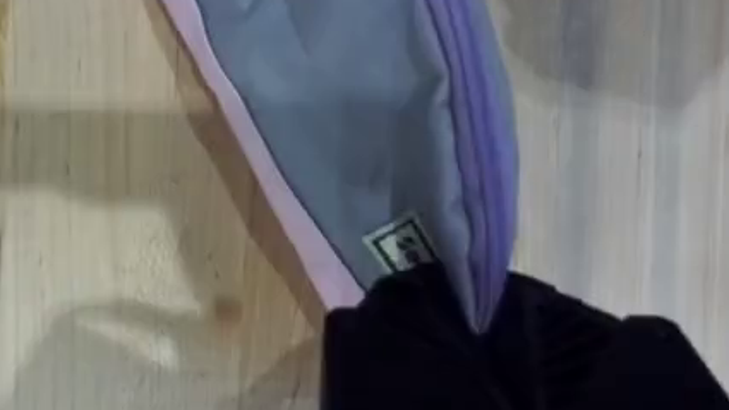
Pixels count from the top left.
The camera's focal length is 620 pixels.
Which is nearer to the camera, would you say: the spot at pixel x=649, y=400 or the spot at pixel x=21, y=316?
The spot at pixel x=649, y=400.
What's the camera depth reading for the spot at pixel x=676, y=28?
12.5 in.
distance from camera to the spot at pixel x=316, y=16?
7.9 in.
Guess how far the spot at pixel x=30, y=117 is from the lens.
8.7 in.
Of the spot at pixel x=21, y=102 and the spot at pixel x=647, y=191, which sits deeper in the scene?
The spot at pixel x=647, y=191.
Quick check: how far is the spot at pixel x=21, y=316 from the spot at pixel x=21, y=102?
3.1 in.
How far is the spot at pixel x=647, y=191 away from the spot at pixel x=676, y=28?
3.1 in.
